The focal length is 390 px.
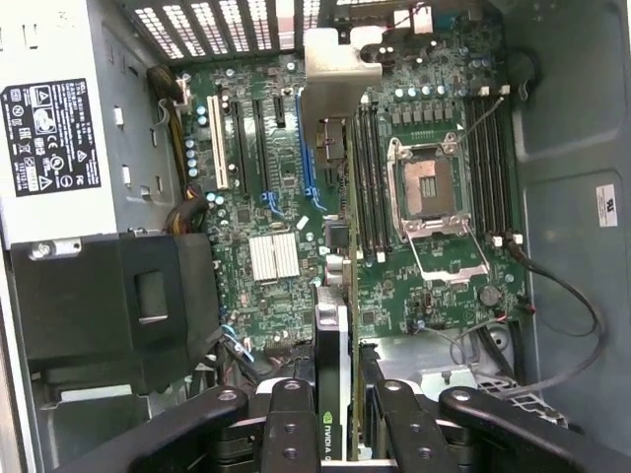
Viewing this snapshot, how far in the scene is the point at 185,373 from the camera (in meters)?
0.270

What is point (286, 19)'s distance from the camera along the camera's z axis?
31.0cm

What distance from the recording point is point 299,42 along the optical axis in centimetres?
35.5

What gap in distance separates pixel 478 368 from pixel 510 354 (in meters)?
0.039

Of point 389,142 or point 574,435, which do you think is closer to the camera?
point 574,435

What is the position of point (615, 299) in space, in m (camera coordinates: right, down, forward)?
(0.221, 0.043, 0.282)

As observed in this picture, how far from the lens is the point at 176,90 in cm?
31.3

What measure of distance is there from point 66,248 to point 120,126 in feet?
0.281

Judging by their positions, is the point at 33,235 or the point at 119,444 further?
the point at 33,235

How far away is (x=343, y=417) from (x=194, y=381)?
233 mm

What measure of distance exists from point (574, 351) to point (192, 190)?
1.181 ft

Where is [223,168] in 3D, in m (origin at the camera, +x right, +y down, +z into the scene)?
(-0.085, -0.068, 0.361)

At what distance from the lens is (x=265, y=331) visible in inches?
15.03

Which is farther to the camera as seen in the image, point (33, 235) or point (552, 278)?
point (552, 278)

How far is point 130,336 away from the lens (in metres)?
0.234

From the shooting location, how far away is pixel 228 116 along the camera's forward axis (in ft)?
1.220

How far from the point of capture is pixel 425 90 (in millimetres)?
370
